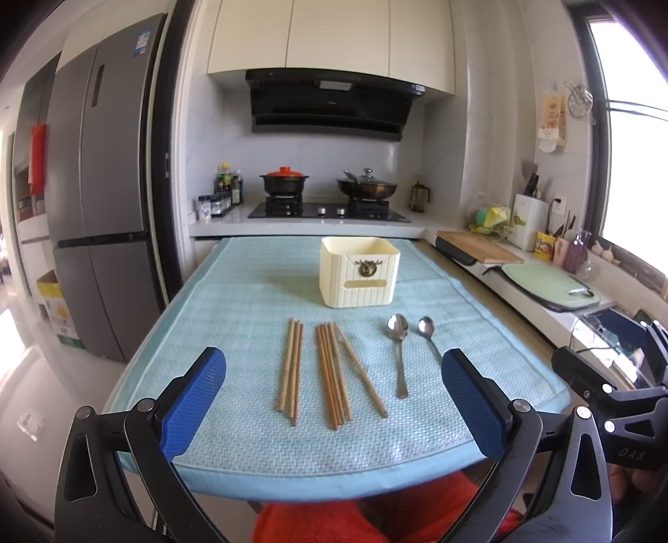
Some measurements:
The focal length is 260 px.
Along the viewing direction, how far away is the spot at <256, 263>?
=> 779 mm
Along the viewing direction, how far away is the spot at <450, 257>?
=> 885 mm
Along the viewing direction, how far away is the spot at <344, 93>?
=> 1131 mm
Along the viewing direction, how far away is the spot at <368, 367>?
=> 403 mm
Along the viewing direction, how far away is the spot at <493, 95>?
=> 910 mm
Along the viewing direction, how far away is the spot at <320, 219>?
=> 1119 mm
